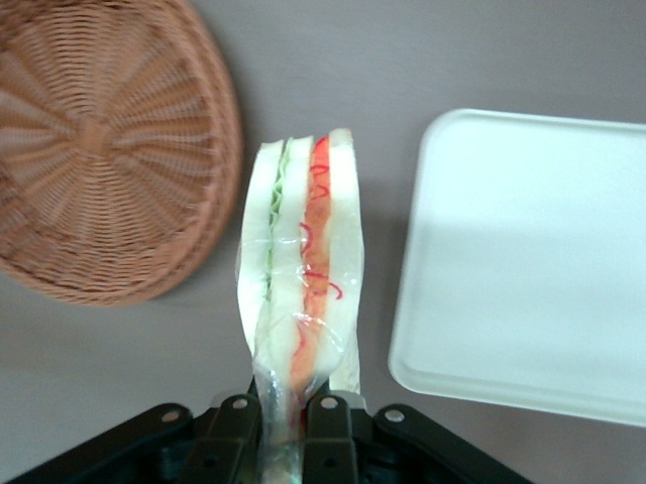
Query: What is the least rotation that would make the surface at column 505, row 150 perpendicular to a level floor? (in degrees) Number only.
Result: 90
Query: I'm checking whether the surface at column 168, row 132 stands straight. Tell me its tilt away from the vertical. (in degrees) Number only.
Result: 89
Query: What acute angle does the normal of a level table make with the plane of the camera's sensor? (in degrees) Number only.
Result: 74
